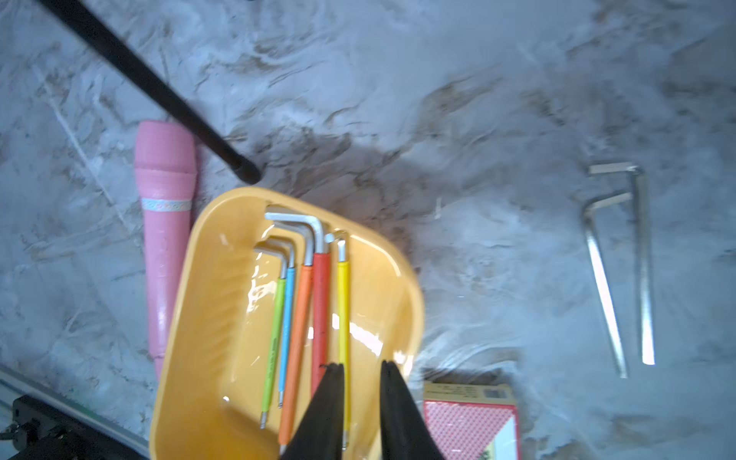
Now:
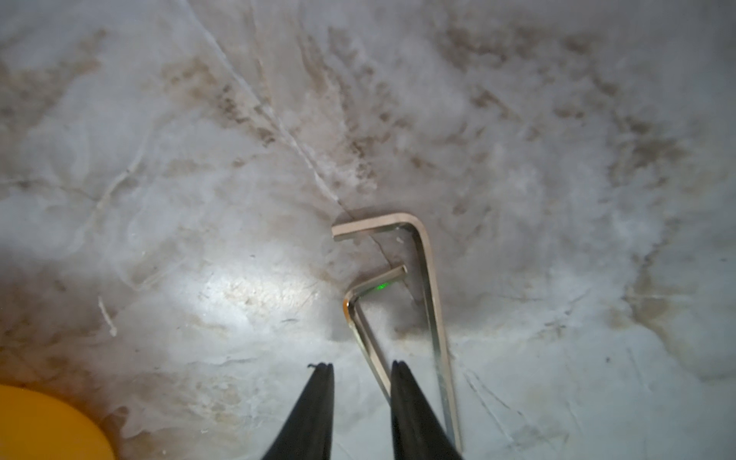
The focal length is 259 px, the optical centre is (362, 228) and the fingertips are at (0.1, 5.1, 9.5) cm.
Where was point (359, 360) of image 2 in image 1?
[583, 257]
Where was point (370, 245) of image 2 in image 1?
[605, 182]
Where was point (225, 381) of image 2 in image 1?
[489, 259]
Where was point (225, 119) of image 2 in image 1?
[543, 113]
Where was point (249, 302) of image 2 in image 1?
[522, 208]
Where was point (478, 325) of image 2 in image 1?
[672, 244]
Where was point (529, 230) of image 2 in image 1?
[711, 183]
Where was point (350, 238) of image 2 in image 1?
[594, 176]
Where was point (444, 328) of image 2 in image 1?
[649, 242]
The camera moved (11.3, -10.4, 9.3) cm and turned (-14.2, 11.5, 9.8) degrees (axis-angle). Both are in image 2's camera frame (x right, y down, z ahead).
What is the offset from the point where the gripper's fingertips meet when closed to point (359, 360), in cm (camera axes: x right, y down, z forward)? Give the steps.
Same point in image 1: (583, 257)
Lens distortion: small
With the camera's turn undone = (583, 257) rotated by (14.2, -11.5, -9.8) degrees = (505, 163)
Parallax in y = 163 - 360 = -197 px
Pixels from centre = 163 - 228 = -65 px
Depth = (focal length * move down - pixels from centre * move ahead) / parallax = (259 * (-10.4) - (-65) * 9.3) / (-197) = (-2693.6 - (-604.5)) / (-197) = -2089.1 / (-197) = 10.6 cm
Right of the camera: about -0.1 cm
Down from the camera: about 5.0 cm
Offset = (right, down, depth) - fingertips = (-0.1, 5.0, 10.6) - (0.1, 5.1, 9.5) = (-0.2, -0.1, 1.1) cm
Would closing now pinch that exact spot? maybe
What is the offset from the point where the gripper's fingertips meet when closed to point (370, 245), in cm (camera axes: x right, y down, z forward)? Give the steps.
Same point in image 1: (605, 182)
Lens distortion: small
With the camera's turn undone = (605, 182) rotated by (14.2, -11.5, -9.8) degrees = (523, 89)
Parallax in y = 89 - 245 = -156 px
Pixels from centre = 89 - 228 = -139 px
Depth = (focal length * move down - pixels from centre * move ahead) / parallax = (259 * (-10.4) - (-139) * 9.3) / (-156) = (-2693.6 - (-1292.7)) / (-156) = -1400.9 / (-156) = 9.0 cm
Right of the camera = (x - centre x) * depth / focal length = (370 - 362) * 9.0 / 259 = 0.3 cm
Down from the camera = (y - centre y) * depth / focal length = (245 - 228) * 9.0 / 259 = 0.6 cm
Offset = (right, down, depth) - fingertips = (0.3, 0.6, 9.0) - (0.1, 5.1, 9.5) = (0.2, -4.5, -0.5) cm
Would closing now pinch that exact spot? no
